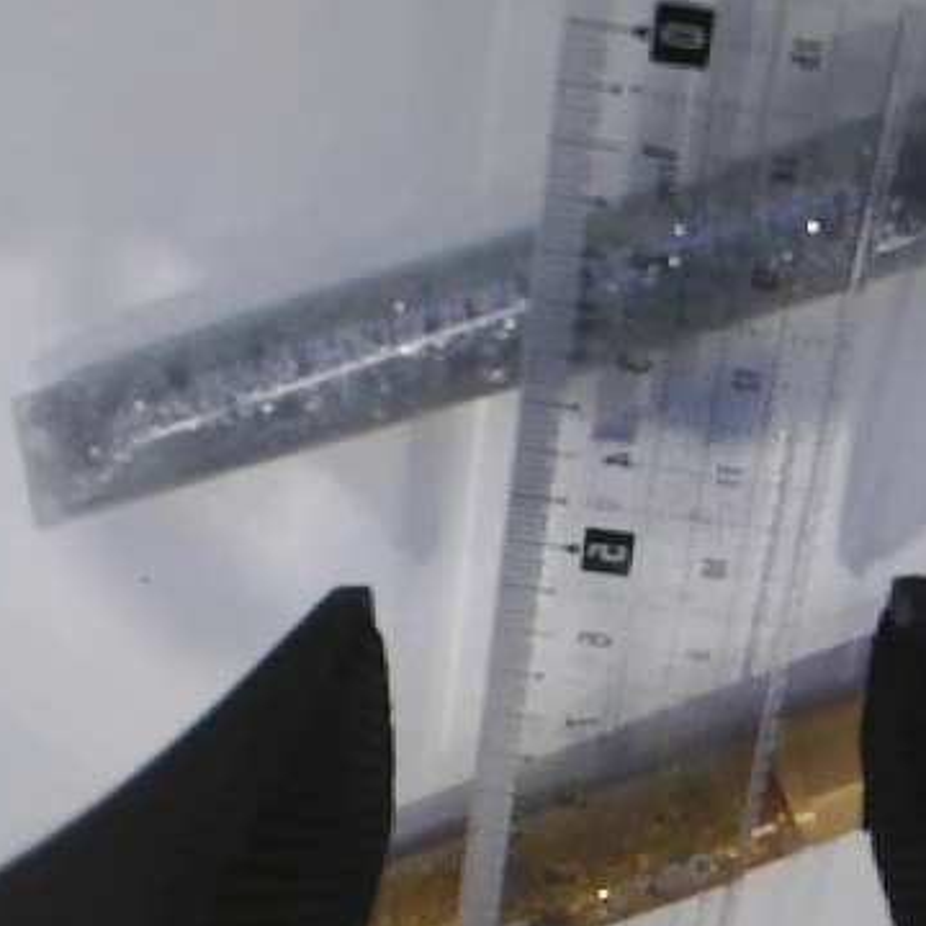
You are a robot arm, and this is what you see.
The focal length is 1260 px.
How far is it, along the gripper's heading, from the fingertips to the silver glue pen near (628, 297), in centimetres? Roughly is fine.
1 centimetre

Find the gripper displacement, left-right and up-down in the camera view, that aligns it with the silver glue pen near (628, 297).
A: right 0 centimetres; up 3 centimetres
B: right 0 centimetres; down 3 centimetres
A

